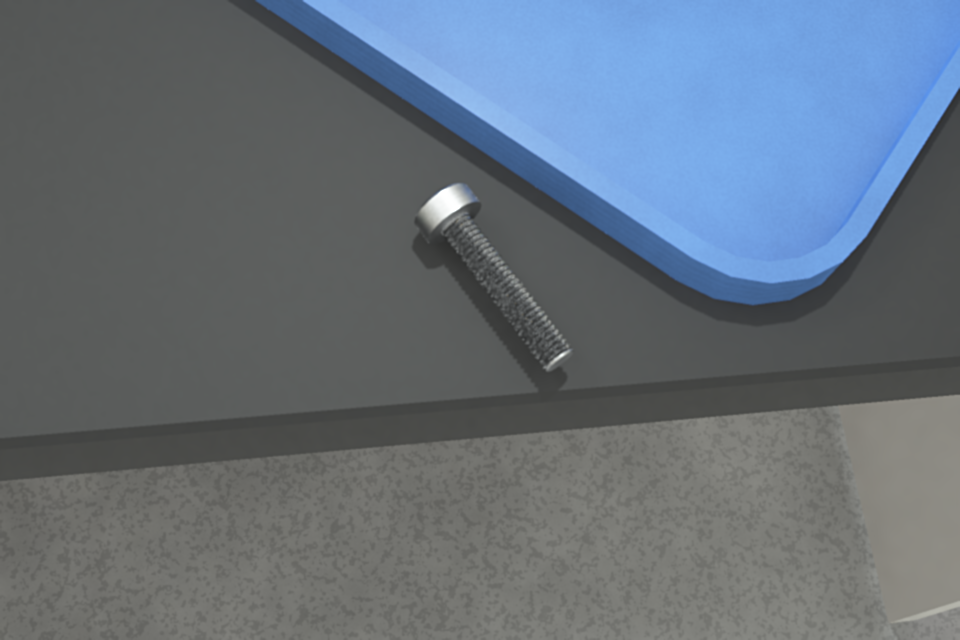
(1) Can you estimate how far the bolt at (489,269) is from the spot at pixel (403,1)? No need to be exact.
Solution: Close to 8 cm.
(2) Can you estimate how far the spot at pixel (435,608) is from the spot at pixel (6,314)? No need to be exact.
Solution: Close to 62 cm.
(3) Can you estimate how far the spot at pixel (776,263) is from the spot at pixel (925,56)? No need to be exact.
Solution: Close to 8 cm.
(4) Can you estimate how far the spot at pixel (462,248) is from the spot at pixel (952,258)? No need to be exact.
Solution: Close to 12 cm.
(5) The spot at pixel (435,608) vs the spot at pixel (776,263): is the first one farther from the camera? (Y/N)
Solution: Y
